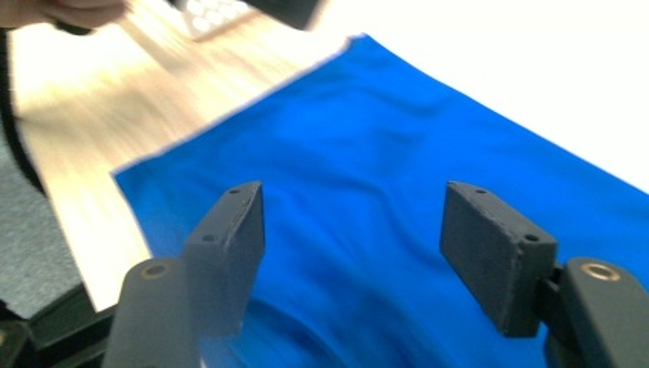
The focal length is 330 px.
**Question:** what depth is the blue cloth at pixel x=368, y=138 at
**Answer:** 8.6 inches

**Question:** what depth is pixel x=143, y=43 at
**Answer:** 12.5 inches

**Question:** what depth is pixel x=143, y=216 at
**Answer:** 7.8 inches

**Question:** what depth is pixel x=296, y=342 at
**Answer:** 6.0 inches

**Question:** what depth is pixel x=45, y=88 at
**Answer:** 11.4 inches

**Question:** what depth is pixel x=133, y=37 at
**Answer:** 12.9 inches

